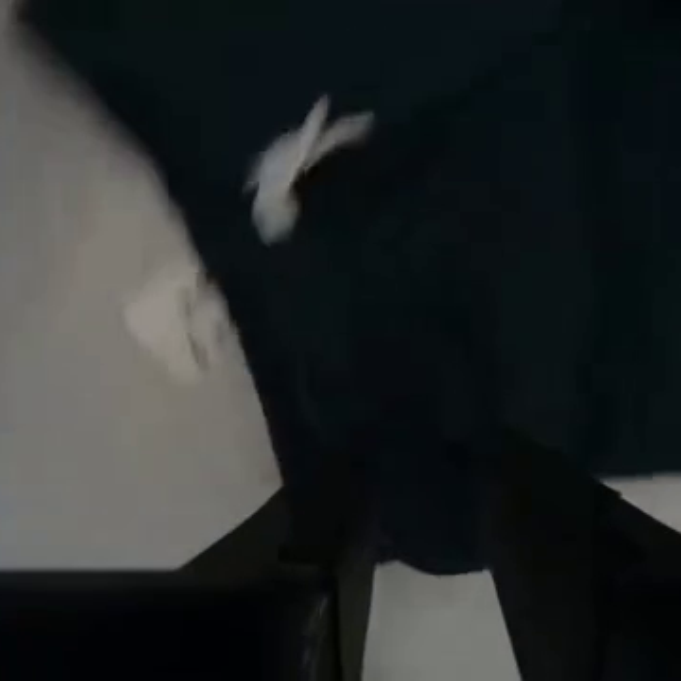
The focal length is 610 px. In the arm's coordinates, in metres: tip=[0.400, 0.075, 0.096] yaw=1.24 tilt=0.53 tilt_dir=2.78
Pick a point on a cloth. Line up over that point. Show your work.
Cloth: pixel (630, 256)
Where the gripper would land: (413, 456)
Error right in the image ~ 0.076 m
Error up in the image ~ 0.068 m
Image right, in the arm's axes = (cos(yaw), sin(yaw)) = (cos(1.24), sin(1.24)) = (0.325, 0.946)
Image up, in the arm's axes = (-sin(yaw), cos(yaw)) = (-0.946, 0.325)
Move = error right * image right + error up * image up = 0.076 * (0.325, 0.946) + 0.068 * (-0.946, 0.325) = (-0.040, 0.094) m
New position = tip + move = (0.400, 0.075) + (-0.040, 0.094) = (0.360, 0.169) m
Distance to move = sqrt((-0.040)**2 + 0.094**2) = 0.102 m
Lined up before moving (within 0.02 m)? 0.102 >= 0.02, so no
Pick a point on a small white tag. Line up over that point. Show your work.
Small white tag: pixel (176, 314)
Where the gripper would land: (413, 456)
Error right in the image ~ -0.083 m
Error up in the image ~ 0.051 m
Image right, in the arm's axes = (cos(yaw), sin(yaw)) = (cos(1.24), sin(1.24)) = (0.325, 0.946)
Image up, in the arm's axes = (-sin(yaw), cos(yaw)) = (-0.946, 0.325)
Move = error right * image right + error up * image up = -0.083 * (0.325, 0.946) + 0.051 * (-0.946, 0.325) = (-0.075, -0.062) m
New position = tip + move = (0.400, 0.075) + (-0.075, -0.062) = (0.325, 0.013) m
Distance to move = sqrt((-0.075)**2 + (-0.062)**2) = 0.097 m
Lined up before moving (within 0.02 m)? 0.097 >= 0.02, so no
